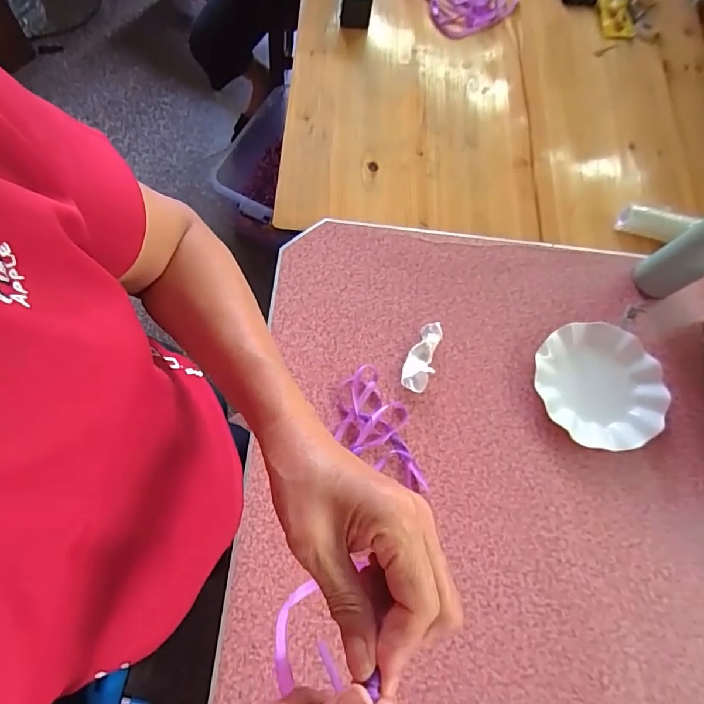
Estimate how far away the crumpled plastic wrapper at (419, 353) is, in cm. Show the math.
Edge pixels: (437, 321), (410, 391)
Physical size ≈ 11.2 cm
Apparent size = √((437 - 410)² + (391 - 321)²) = 75 px
Focal length ≈ 470 px
Distance = focal length × physical size / apparent size = 470 × 11.2 / 75 = 70.2 cm
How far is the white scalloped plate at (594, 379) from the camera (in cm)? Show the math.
Edge pixels: (534, 387), (667, 387)
Physical size ≈ 19.5 cm
Apparent size = 667 - 534 = 133 px
Distance = focal length × physical size / apparent size = 470 × 19.5 / 133 = 68.9 cm
